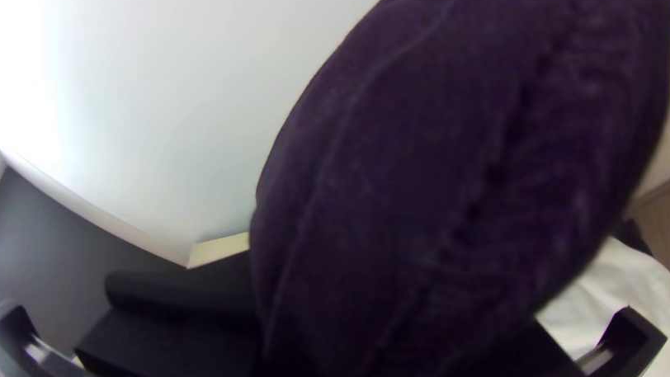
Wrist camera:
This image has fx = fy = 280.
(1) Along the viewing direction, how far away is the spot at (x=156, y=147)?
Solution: It's 524 millimeters away.
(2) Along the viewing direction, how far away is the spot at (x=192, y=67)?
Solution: It's 343 millimeters away.
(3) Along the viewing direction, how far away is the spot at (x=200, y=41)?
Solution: It's 306 millimeters away.
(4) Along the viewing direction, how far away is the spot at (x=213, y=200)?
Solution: It's 697 millimeters away.
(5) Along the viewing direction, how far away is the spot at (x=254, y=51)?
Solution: It's 321 millimeters away.
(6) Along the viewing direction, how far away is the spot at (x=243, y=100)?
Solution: It's 397 millimeters away.
